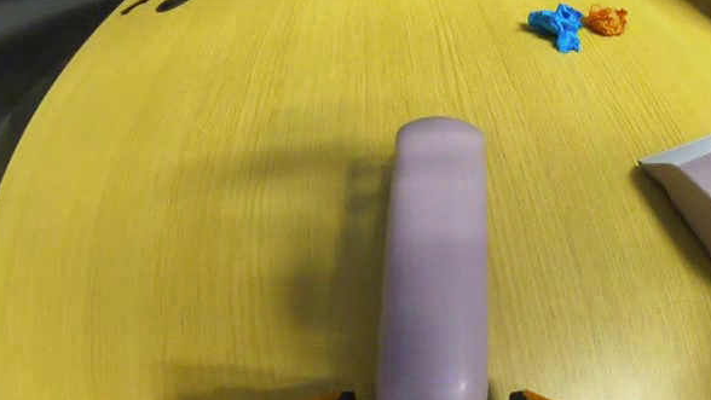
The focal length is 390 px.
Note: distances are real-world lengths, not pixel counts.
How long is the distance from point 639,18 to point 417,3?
0.691 ft

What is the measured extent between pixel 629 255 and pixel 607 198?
39mm

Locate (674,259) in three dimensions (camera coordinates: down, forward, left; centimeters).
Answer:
(3.4, 15.4, -17.0)

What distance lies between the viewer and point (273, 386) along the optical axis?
16.4 cm

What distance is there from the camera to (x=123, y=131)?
0.905ft

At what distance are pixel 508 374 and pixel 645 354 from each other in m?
0.073

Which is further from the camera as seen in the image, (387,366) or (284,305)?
(284,305)

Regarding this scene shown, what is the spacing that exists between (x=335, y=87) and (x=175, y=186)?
0.417ft

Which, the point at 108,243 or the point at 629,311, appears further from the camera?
the point at 108,243

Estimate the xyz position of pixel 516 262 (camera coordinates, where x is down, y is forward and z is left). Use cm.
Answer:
(3.4, 17.3, -7.8)

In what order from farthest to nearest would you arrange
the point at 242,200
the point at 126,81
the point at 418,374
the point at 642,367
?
1. the point at 126,81
2. the point at 242,200
3. the point at 642,367
4. the point at 418,374

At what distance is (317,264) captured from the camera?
7.51 inches

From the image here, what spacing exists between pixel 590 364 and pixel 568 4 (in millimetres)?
332

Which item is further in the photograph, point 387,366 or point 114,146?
point 114,146

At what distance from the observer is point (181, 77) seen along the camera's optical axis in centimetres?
29.2

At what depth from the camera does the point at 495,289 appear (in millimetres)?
169

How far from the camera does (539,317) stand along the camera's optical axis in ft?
0.519

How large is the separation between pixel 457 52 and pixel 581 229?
0.535 ft

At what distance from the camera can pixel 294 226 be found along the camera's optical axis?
204 mm

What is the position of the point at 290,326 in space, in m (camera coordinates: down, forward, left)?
(0.069, 0.178, 0.033)

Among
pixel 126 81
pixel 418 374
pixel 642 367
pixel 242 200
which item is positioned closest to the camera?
pixel 418 374

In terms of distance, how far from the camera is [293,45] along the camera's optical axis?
11.13 inches

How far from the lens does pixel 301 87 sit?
0.255 metres
